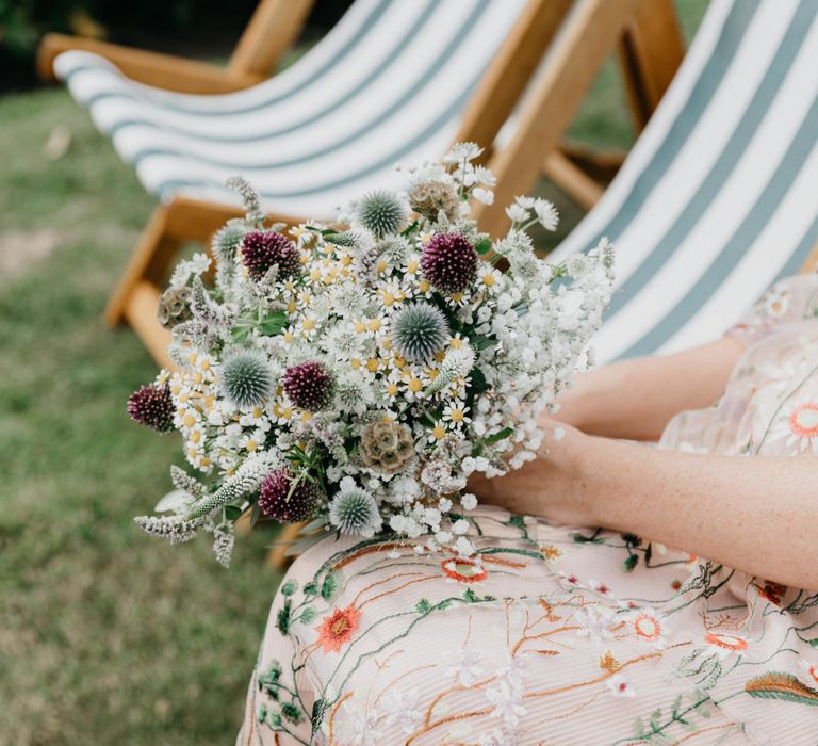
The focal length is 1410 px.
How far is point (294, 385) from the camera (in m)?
0.76
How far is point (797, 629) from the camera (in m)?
0.82
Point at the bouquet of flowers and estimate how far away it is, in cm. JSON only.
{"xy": [366, 360], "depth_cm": 78.7}
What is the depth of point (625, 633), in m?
0.80
